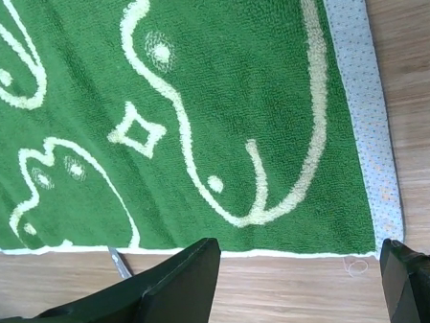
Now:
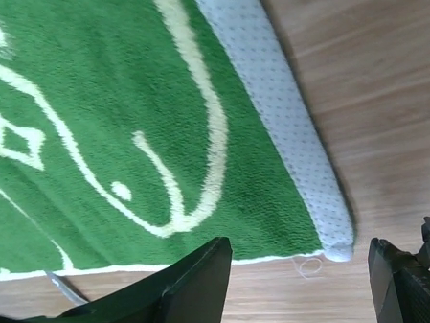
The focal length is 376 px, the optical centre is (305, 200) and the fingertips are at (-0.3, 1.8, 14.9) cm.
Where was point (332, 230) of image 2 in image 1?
[387, 236]
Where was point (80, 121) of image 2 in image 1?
[205, 124]
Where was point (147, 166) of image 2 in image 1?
[246, 166]
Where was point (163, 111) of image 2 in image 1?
[278, 127]
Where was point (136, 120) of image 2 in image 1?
[253, 130]
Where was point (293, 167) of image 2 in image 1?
[369, 182]
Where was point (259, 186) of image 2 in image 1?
[336, 194]
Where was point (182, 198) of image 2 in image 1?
[267, 196]
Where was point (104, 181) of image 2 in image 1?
[203, 174]
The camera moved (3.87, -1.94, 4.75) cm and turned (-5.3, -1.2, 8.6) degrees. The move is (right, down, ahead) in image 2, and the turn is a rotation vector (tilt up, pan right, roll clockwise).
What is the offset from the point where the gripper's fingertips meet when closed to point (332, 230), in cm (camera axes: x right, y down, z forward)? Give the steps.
In image 1: (387, 236)
Lens distortion: small
Without the rotation = (387, 236) rotated by (5.3, 1.2, -8.6) degrees = (397, 188)
Shift in x = 397 - 332 = 65 px
Pixels from centre = 397 - 305 = 92 px
Depth = (focal length * move right - pixels from centre * move ahead) / shift = (376 * 3.87 - 92 * 4.75) / 65 = (1455.12 - 437) / 65 = 1018.12 / 65 = 15.7 cm
Right of the camera = (x - centre x) * depth / focal length = (332 - 305) * 15.7 / 376 = 1.1 cm
Down from the camera = (y - centre y) * depth / focal length = (230 - 200) * 15.7 / 376 = 1.3 cm
Offset = (right, down, depth) - fingertips = (1.1, 1.3, 15.7) - (-0.3, 1.8, 14.9) = (1.4, -0.5, 0.8) cm
Between the fingers? maybe
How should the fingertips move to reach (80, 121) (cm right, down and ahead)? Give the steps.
In image 1: (205, 124)
Lens distortion: small
Without the rotation = (205, 124) rotated by (5.3, 1.2, -8.6) degrees = (198, 103)
Shift in x = 198 - 80 = 118 px
Pixels from centre = 198 - 305 = -107 px
Depth = (focal length * move right - pixels from centre * move ahead) / shift = (376 * 3.87 - (-107) * 4.75) / 118 = (1455.12 - (-508.25)) / 118 = 1963.37 / 118 = 16.6 cm
Right of the camera = (x - centre x) * depth / focal length = (80 - 305) * 16.6 / 376 = -9.9 cm
Down from the camera = (y - centre y) * depth / focal length = (121 - 200) * 16.6 / 376 = -3.5 cm
Offset = (right, down, depth) - fingertips = (-9.9, -3.5, 16.6) - (-0.3, 1.8, 14.9) = (-9.6, -5.3, 1.7) cm
Between the fingers? no
